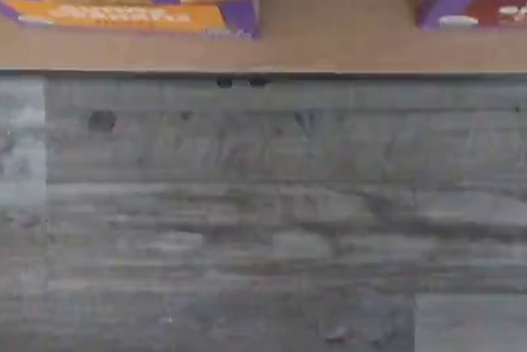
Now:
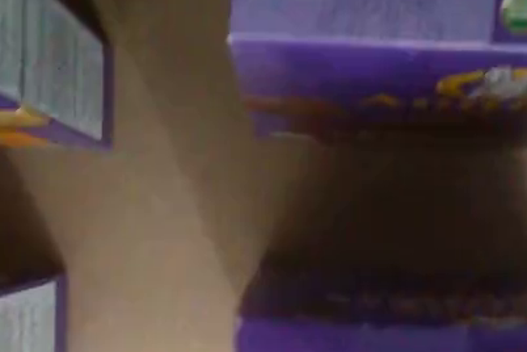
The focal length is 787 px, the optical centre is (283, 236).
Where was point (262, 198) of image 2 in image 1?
out of view
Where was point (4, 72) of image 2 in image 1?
out of view
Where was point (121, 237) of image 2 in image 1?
out of view
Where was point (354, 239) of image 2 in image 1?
out of view
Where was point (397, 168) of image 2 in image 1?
out of view
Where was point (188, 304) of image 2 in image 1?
out of view
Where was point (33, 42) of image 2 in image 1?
out of view
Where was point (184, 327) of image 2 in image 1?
[354, 4]
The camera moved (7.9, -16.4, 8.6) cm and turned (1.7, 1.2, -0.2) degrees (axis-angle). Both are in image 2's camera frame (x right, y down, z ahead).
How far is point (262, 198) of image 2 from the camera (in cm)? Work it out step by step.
Same point in image 1: out of view, so can't triangulate
Estimated depth ≈ 37.6 cm
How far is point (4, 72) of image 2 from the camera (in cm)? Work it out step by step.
Same point in image 1: out of view, so can't triangulate
Estimated depth ≈ 22.8 cm
